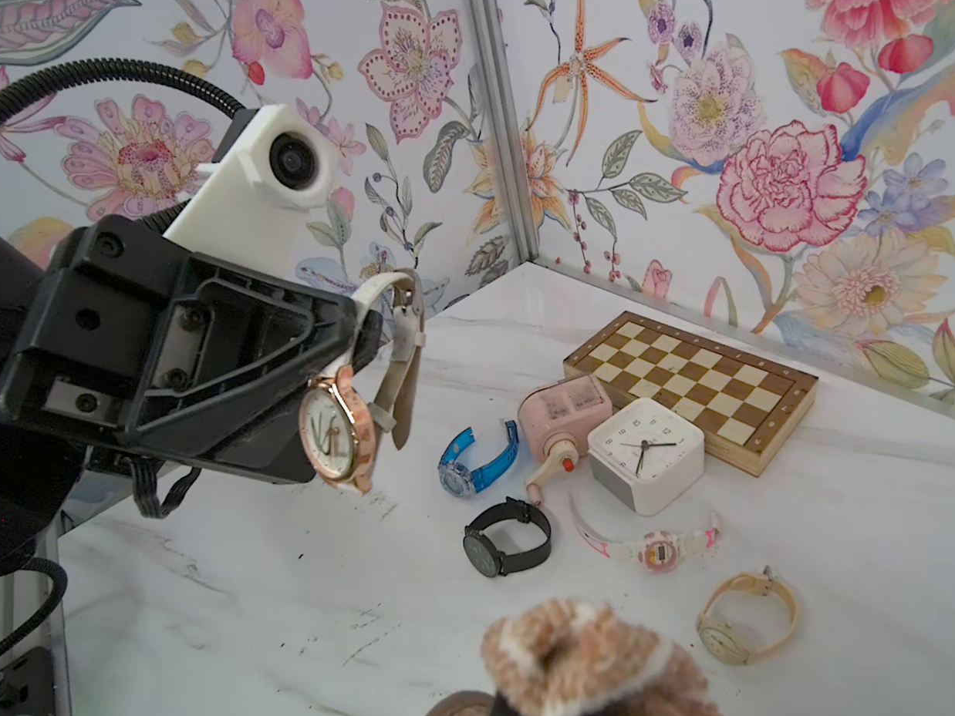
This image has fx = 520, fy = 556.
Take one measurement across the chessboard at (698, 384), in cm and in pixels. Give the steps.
Actual size ≈ 24.8 cm
Edge pixels: (594, 334), (792, 429)
Size in pixels = sqrt((792 - 594)^2 + (429 - 334)^2) = 220 px
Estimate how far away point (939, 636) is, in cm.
34.8
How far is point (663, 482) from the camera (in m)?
0.454
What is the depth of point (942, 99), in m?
0.428
